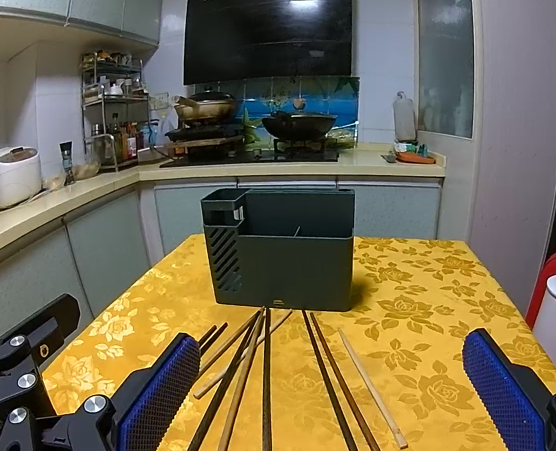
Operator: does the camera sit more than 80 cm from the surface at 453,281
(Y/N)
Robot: N
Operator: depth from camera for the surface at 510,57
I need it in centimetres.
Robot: 65 cm
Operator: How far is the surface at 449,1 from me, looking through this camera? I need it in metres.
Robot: 0.86 m
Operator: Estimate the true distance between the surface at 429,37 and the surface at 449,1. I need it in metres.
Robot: 0.33 m
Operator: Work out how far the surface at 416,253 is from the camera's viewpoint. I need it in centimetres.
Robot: 63 cm
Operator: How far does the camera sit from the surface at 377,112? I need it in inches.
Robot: 61 in
